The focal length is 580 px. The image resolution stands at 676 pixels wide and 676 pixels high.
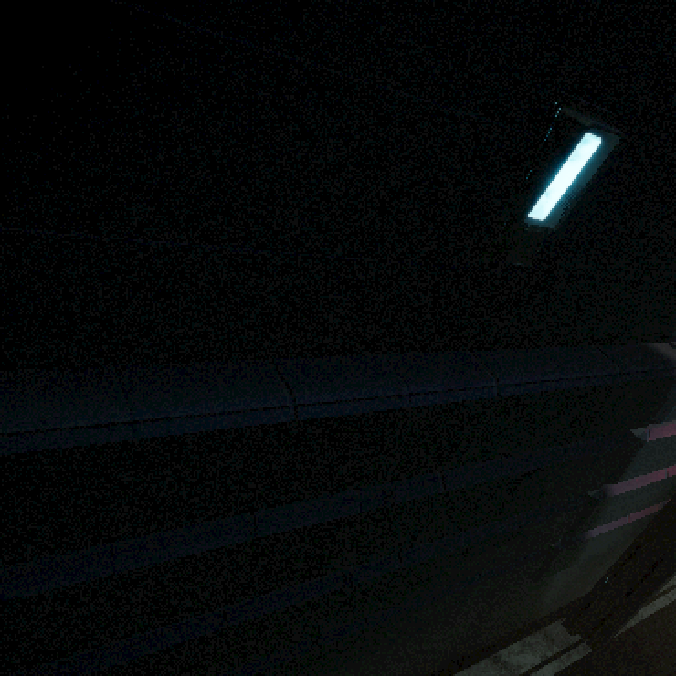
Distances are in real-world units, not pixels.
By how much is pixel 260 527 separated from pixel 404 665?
506 centimetres

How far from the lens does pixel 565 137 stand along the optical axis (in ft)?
9.17

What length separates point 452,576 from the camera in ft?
17.9

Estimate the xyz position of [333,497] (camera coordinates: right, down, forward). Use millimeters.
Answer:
(-20, 1057, 3796)

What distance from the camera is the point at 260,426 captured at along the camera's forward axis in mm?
2913

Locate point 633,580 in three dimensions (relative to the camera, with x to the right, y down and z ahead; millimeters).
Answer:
(4736, 3904, 8512)

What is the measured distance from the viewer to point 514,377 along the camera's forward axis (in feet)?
12.8

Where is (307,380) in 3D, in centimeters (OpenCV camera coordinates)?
(-15, 24, 317)

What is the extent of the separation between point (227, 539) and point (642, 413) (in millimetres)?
4019

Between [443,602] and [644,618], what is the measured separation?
692cm

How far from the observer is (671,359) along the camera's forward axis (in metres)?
5.13

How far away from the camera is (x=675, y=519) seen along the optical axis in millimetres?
7712

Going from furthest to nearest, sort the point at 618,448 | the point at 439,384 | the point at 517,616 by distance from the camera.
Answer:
1. the point at 517,616
2. the point at 618,448
3. the point at 439,384

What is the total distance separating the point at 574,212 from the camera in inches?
132

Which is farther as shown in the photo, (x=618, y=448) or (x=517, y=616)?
(x=517, y=616)

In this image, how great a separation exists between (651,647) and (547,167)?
10404 millimetres

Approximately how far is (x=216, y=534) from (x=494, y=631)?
682 cm

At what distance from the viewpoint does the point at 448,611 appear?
6048 millimetres

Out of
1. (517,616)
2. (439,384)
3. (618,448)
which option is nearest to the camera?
(439,384)

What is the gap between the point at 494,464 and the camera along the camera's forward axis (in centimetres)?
457

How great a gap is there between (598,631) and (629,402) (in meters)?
6.34
